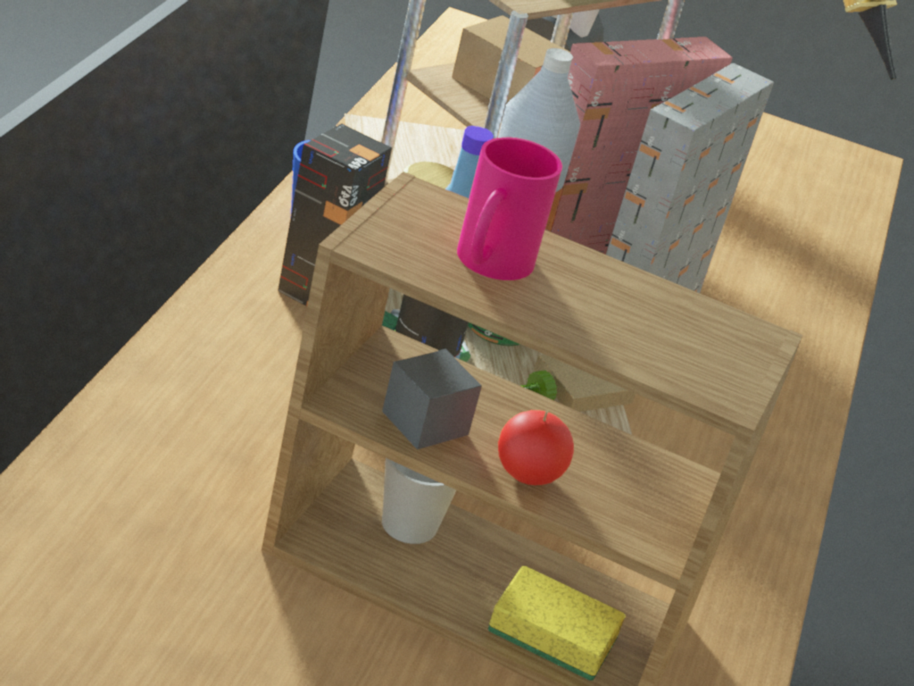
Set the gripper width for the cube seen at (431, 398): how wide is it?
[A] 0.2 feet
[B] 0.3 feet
B
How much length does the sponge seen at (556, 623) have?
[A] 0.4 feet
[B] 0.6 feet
A
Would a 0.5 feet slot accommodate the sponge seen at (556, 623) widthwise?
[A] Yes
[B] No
A
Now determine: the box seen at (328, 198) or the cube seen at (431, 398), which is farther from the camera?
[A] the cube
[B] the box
B
